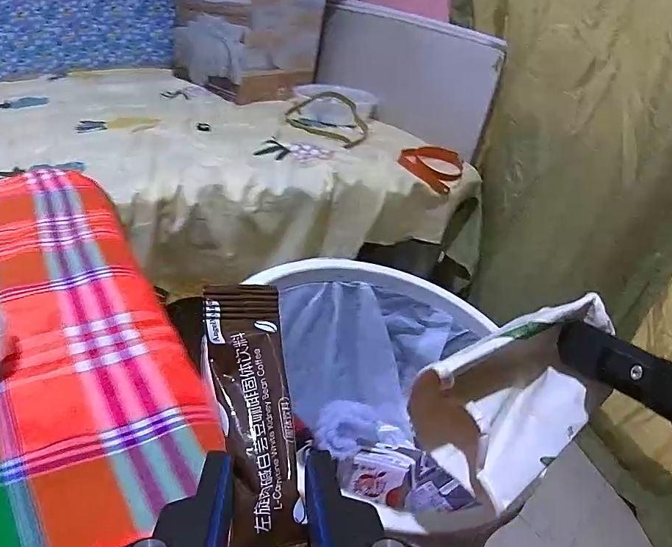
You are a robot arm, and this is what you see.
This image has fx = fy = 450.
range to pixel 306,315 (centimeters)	36.3
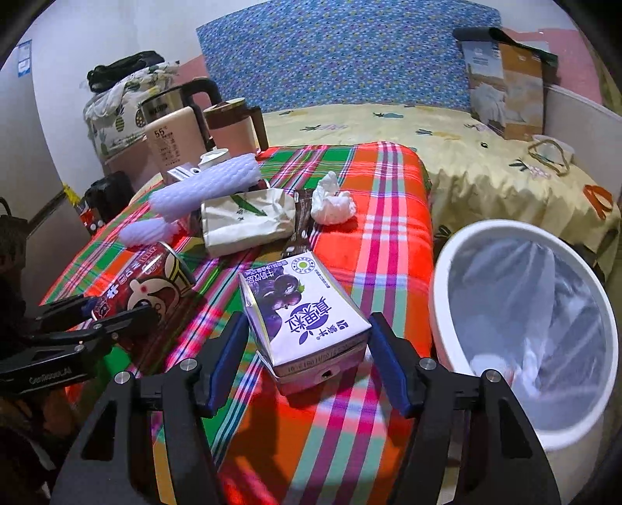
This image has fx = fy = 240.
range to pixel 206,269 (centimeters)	22.3
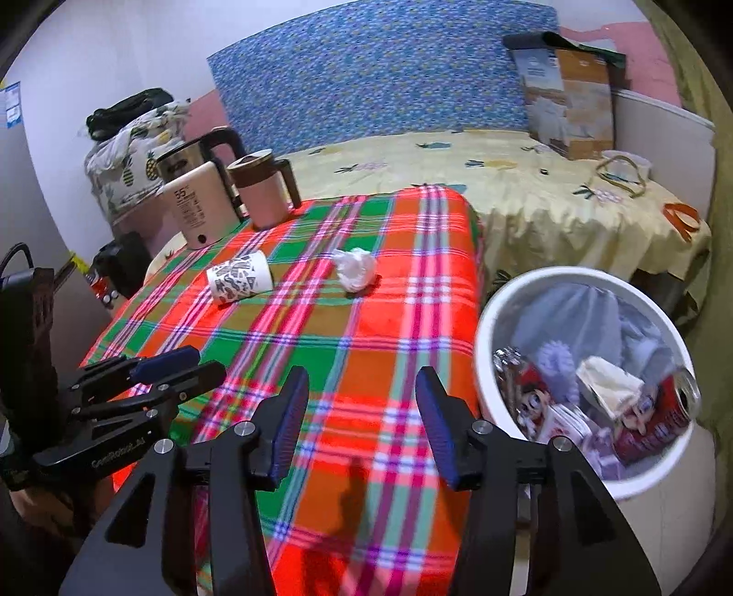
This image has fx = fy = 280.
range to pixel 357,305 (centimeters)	27.6
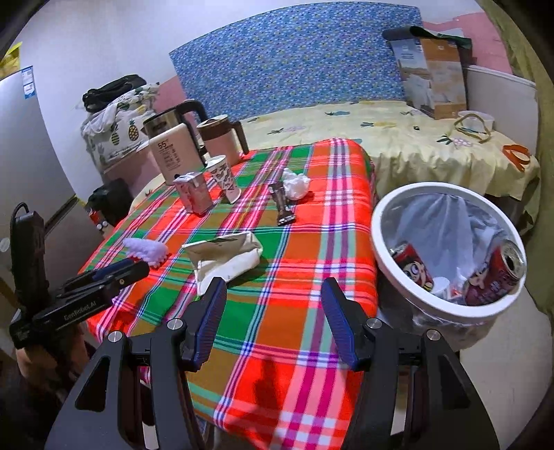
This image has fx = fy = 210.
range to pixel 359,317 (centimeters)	7.7
